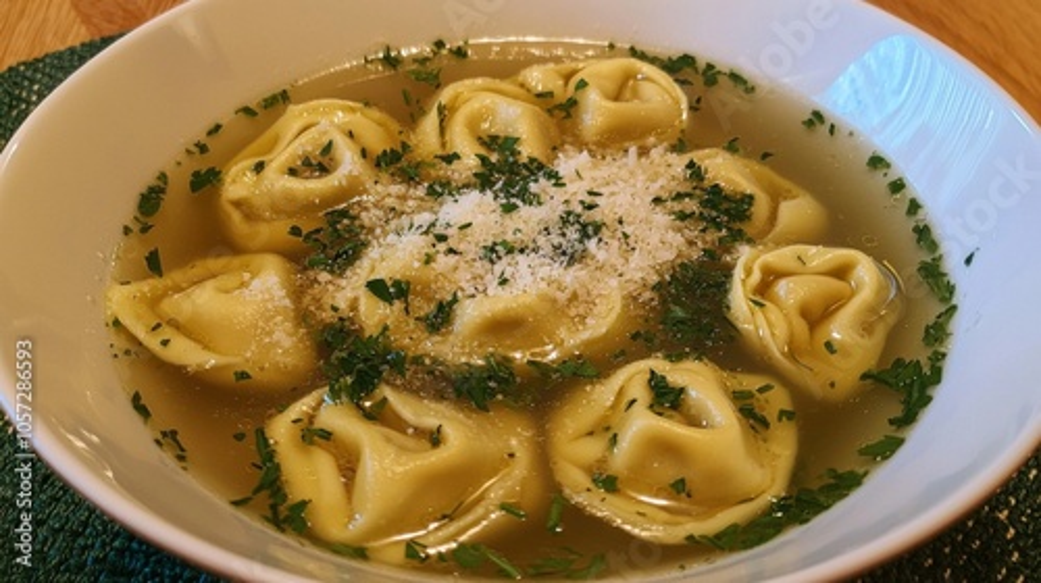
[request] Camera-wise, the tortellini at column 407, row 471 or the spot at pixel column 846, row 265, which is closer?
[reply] tortellini at column 407, row 471
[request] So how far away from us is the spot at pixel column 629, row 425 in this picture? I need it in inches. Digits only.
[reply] 9.2
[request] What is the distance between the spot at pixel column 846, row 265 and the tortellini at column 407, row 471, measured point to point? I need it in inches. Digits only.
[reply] 3.5
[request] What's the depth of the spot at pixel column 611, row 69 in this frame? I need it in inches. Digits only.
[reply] 12.1
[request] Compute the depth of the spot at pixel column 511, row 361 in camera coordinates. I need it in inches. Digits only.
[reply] 10.0
